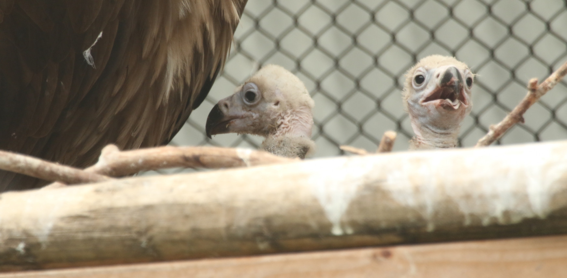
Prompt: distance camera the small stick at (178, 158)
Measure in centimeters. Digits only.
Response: 97.0

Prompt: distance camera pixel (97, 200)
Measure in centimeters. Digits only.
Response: 95.5

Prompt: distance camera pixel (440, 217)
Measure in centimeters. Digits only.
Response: 90.9

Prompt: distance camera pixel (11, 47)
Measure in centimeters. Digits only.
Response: 141.7

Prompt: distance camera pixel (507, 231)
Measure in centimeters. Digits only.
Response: 90.6

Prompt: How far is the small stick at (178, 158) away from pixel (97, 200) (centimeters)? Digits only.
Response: 9.0

